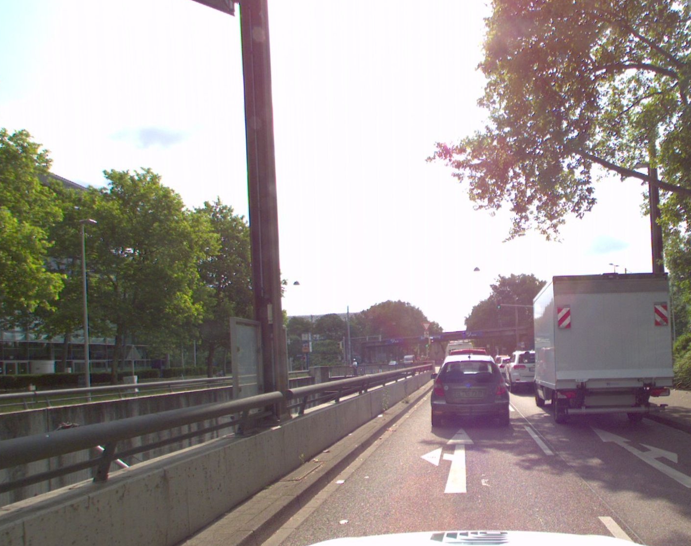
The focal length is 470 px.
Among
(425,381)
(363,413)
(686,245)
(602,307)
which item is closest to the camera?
(602,307)

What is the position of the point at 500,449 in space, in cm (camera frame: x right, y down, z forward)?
(251, 280, 706)

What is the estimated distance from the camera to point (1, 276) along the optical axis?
2326 cm

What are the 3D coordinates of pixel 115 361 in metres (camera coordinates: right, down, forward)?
(-15.43, 6.50, 37.78)

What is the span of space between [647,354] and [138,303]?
4039 cm

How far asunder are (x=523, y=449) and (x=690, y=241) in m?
13.0

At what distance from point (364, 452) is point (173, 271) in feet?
99.6

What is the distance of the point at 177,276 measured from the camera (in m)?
35.1

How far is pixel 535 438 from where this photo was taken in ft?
25.6

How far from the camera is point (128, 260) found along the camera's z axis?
35.2 m

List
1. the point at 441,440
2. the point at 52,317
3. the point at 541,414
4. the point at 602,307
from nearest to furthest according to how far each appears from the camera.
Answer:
the point at 441,440, the point at 602,307, the point at 541,414, the point at 52,317

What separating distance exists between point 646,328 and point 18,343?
70.2m

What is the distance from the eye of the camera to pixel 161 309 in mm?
36710

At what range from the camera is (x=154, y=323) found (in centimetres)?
4197

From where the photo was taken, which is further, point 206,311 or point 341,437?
point 206,311

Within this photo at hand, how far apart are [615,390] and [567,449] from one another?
3.58 m

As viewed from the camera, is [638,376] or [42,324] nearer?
[638,376]

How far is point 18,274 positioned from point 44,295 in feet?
3.90

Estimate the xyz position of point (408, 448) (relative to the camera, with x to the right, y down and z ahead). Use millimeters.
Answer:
(1060, 2887, 7633)

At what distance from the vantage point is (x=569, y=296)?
9041 millimetres

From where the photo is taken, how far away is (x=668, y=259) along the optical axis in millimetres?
15901

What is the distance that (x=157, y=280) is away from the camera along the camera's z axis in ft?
118

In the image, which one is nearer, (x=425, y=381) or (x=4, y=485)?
(x=4, y=485)
